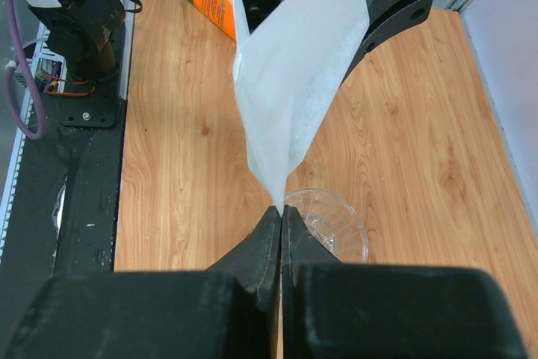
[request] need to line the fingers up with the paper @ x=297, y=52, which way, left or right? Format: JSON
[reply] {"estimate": "right"}
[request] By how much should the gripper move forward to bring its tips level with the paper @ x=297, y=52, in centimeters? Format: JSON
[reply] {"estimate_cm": 4.9}
